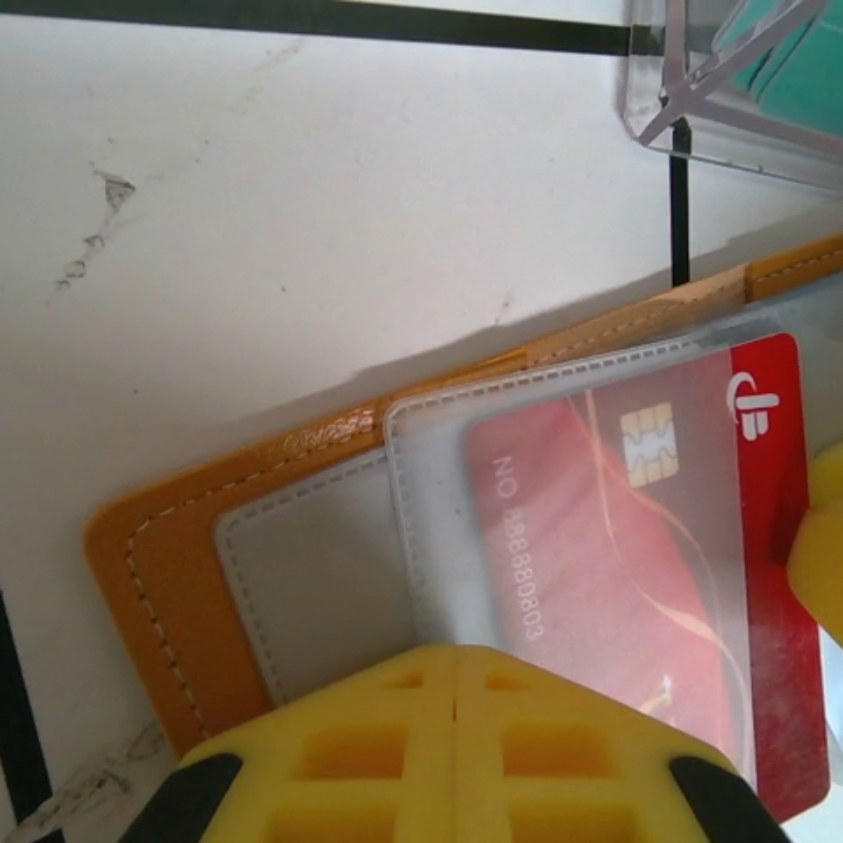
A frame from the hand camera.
[INFO] in-plane offset from the gripper axis to the orange-tan folding card holder near (250, 571): 24 millimeters to the left and 21 millimeters up
[INFO] in-plane offset from the gripper axis to the red card near (633, 496): 25 millimeters to the right and 19 millimeters up
[INFO] end effector to the red card near (633, 496) axial: 15 millimeters
